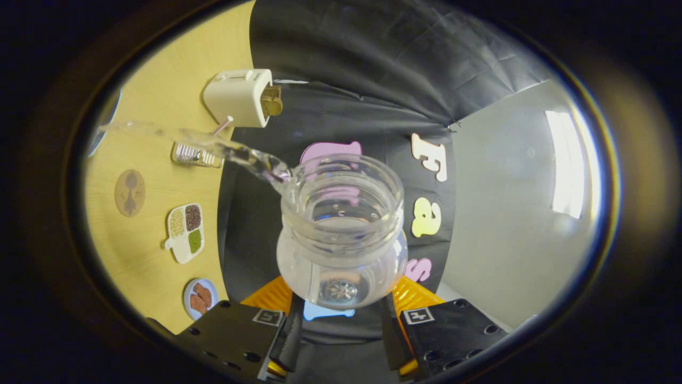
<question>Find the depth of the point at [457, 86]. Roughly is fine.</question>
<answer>0.62 m</answer>
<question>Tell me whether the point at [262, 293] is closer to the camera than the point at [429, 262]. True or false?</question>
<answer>true</answer>
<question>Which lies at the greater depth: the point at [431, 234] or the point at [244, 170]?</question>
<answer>the point at [431, 234]</answer>
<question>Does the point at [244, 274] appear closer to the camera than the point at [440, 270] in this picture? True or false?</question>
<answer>true</answer>
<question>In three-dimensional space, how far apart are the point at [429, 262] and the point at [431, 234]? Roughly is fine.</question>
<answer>0.21 m</answer>
